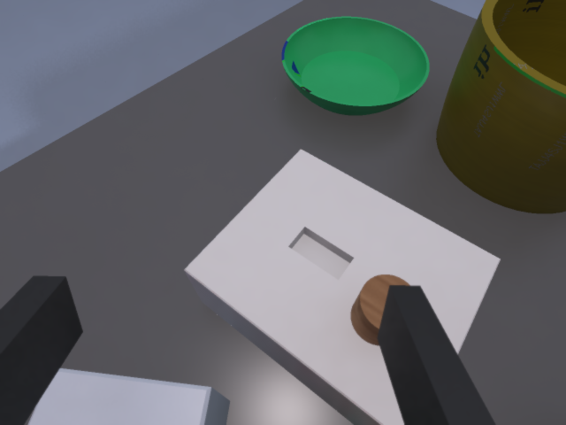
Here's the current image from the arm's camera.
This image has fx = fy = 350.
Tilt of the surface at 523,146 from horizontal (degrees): 86 deg
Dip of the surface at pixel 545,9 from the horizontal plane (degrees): 88 deg
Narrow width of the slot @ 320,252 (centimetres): 1 centimetre
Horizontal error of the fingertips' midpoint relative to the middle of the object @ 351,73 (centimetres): 19 centimetres
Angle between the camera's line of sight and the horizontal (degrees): 57 deg
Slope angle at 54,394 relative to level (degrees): 0 deg
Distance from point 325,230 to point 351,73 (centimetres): 16 centimetres
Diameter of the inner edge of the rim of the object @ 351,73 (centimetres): 9 centimetres
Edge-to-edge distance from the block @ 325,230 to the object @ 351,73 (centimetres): 6 centimetres
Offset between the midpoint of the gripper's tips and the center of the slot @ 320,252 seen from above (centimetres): 4 centimetres
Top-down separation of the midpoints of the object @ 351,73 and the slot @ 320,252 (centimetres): 15 centimetres
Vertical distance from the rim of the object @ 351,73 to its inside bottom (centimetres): 2 centimetres
